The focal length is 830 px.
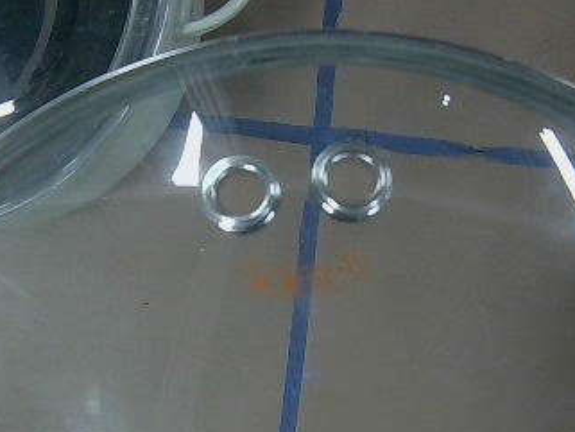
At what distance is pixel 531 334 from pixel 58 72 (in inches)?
12.04

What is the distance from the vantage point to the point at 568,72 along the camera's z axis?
0.50 m

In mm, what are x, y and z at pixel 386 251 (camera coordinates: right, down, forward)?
(56, 20, 474)

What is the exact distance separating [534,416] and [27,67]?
35.3cm

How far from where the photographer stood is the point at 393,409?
488 mm

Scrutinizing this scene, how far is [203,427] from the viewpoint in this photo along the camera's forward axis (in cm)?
42.6

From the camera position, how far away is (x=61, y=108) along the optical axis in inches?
7.02

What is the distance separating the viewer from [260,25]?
0.49 metres

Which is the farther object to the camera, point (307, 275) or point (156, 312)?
point (307, 275)

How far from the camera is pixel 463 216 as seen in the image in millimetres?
487

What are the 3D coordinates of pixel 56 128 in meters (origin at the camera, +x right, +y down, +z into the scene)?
(-0.049, -0.019, 0.180)

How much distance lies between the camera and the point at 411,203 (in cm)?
47.9

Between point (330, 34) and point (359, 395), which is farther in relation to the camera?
point (359, 395)

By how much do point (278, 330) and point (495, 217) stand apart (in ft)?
0.47

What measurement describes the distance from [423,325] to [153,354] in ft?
0.53

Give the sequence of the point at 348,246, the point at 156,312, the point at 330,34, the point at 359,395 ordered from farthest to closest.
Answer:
the point at 359,395, the point at 348,246, the point at 156,312, the point at 330,34

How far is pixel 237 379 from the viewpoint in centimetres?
45.1

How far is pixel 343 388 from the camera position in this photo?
0.48 meters

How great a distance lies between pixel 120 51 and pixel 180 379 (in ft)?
0.56

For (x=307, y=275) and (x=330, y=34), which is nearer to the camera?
(x=330, y=34)

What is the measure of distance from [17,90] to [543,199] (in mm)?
306

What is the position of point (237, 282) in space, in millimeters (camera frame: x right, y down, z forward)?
(-25, 33, 419)

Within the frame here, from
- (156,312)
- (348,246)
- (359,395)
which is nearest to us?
(156,312)
